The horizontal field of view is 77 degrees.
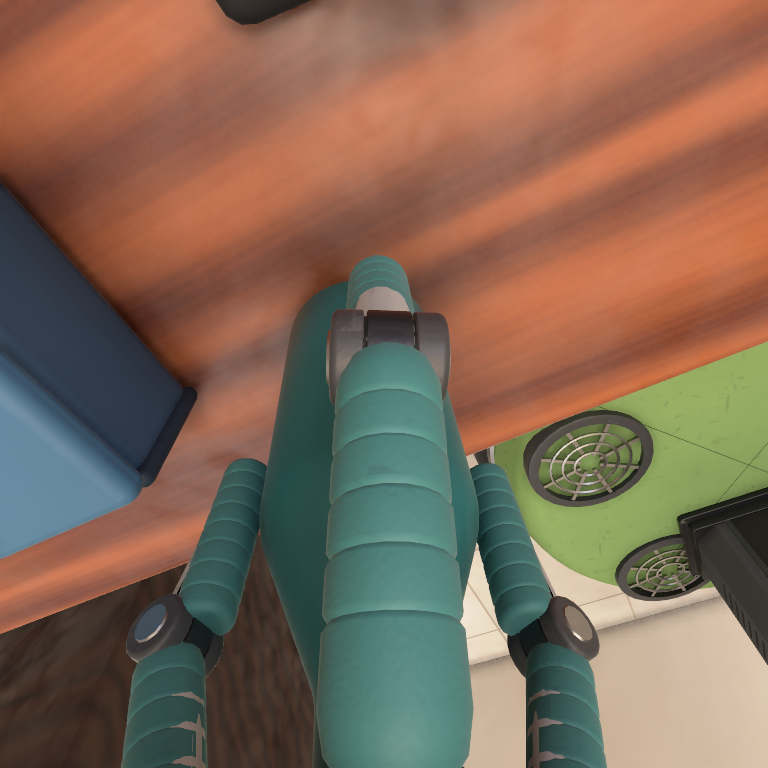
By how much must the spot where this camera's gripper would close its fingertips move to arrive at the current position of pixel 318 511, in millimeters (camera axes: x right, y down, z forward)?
(-11, 13, -22)

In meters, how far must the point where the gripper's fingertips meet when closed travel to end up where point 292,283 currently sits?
0.093

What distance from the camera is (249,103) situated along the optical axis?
0.161m

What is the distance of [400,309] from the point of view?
7.7 cm

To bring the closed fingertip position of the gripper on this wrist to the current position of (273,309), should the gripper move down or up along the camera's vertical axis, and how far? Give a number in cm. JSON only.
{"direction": "up", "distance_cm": 4.6}

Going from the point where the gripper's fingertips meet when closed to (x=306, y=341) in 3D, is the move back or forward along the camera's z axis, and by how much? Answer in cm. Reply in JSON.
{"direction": "forward", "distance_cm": 3.4}

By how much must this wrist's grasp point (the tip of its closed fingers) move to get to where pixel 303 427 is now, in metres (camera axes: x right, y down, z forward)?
(-0.018, -0.004, -0.003)

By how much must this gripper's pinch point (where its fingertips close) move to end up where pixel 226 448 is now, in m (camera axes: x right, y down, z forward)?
(-0.075, 0.017, 0.112)

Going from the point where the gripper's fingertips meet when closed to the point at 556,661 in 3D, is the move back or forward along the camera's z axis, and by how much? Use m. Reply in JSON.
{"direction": "back", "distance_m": 0.030}

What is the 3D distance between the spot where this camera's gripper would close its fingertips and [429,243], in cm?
9.4

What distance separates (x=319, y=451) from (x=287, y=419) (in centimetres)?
2.4

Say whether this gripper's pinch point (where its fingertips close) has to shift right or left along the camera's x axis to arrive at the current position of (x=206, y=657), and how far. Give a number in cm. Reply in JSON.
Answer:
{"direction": "left", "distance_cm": 3.5}

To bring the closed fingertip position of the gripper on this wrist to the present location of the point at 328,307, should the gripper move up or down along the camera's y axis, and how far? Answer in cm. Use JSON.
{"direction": "up", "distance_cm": 4.3}

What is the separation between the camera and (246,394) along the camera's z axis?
0.225 m

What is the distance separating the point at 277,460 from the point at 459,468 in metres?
0.047

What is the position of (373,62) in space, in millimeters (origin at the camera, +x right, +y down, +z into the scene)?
(-3, -104, 156)

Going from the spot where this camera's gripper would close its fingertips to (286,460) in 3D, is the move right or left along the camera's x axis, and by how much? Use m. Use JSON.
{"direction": "left", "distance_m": 0.021}

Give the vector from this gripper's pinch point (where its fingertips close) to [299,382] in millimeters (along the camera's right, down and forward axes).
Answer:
(-22, -16, 17)

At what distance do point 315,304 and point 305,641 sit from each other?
0.117 meters

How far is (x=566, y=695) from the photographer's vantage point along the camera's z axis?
9.3 cm
